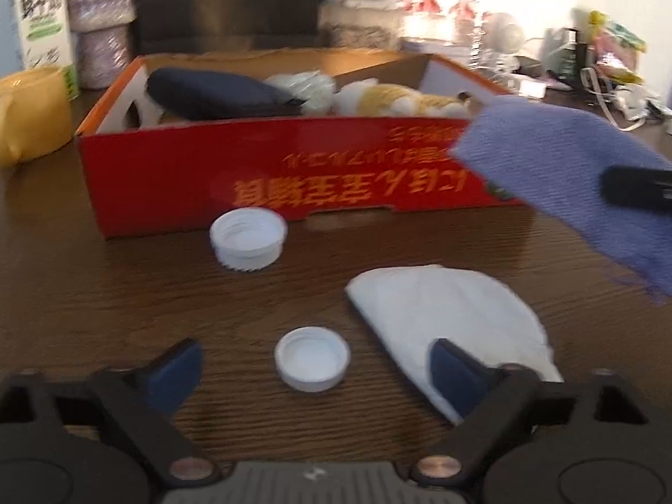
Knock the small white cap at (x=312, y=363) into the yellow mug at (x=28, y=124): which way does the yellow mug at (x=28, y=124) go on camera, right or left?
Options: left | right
left
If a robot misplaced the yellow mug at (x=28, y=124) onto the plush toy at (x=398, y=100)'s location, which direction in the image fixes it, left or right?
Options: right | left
left
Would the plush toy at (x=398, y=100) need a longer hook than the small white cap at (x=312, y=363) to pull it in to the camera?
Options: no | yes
yes
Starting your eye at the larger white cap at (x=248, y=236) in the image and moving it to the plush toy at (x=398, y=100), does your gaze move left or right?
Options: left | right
right
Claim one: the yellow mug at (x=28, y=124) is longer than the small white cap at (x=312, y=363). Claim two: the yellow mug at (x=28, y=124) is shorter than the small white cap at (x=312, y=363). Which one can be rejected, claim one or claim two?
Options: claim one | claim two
claim two
